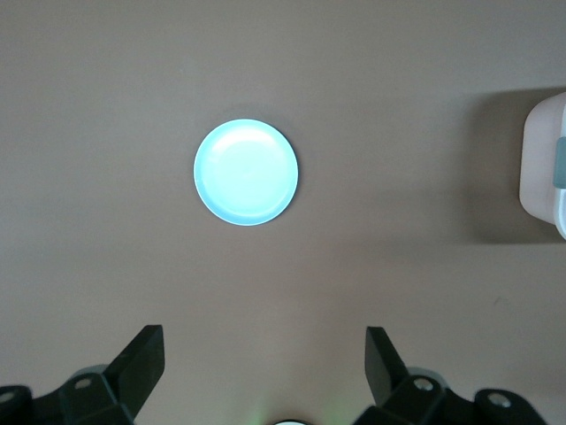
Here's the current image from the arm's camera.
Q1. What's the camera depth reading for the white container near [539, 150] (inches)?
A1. ~19.8 inches

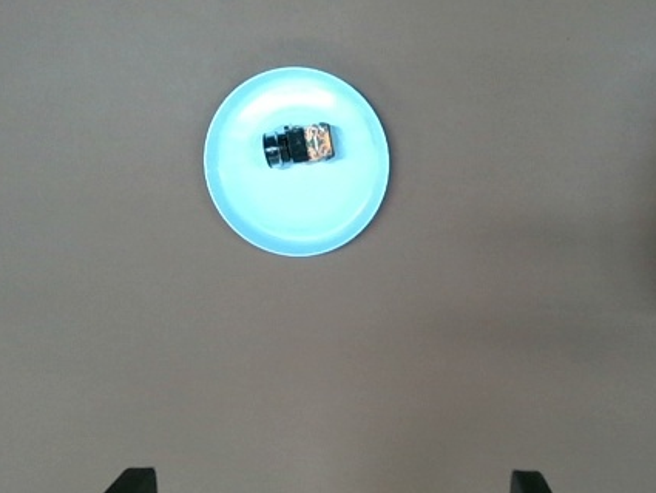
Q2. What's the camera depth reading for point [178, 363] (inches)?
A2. ~26.6 inches

